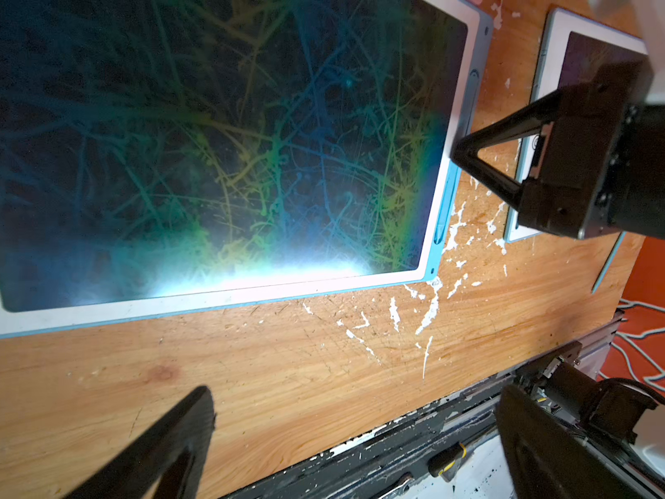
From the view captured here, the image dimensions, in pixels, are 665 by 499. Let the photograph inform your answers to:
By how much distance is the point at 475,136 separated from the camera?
0.611ft

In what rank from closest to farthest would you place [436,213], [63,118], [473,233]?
[63,118], [436,213], [473,233]

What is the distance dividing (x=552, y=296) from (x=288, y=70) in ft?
1.429

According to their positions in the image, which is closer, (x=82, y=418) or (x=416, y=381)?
(x=82, y=418)

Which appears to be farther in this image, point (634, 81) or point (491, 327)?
point (491, 327)

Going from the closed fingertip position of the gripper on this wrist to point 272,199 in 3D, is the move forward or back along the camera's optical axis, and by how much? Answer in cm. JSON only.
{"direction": "forward", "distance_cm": 6.6}

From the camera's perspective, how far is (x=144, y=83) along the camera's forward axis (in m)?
0.124

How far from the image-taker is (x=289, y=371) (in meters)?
0.213

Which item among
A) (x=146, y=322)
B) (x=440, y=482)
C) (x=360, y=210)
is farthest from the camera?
(x=440, y=482)

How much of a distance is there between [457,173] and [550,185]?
0.274ft

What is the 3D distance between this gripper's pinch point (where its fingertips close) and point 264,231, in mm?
102

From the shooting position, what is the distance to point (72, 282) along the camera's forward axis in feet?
0.450

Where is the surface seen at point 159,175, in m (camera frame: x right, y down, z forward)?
(-0.081, -0.033, 0.137)

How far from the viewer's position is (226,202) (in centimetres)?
15.3

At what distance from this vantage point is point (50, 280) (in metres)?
0.134

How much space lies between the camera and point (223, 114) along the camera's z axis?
0.458ft

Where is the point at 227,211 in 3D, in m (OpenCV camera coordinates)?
(-0.055, -0.020, 0.154)

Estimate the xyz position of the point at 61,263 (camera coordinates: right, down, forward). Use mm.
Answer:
(-120, 6, 133)

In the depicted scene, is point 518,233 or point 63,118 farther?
point 518,233

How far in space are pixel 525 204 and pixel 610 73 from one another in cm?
6.4

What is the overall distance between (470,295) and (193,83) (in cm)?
28.3

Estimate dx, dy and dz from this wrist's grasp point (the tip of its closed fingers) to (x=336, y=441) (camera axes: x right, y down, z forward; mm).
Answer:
(-3, 119, 168)

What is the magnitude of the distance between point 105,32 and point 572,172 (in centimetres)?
21.4

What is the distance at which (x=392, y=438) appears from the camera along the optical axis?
30.6cm

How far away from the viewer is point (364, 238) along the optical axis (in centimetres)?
19.9

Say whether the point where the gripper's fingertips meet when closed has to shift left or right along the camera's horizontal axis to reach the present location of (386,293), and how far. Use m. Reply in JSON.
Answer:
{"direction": "right", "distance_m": 0.039}

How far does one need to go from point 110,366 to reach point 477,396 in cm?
40.2
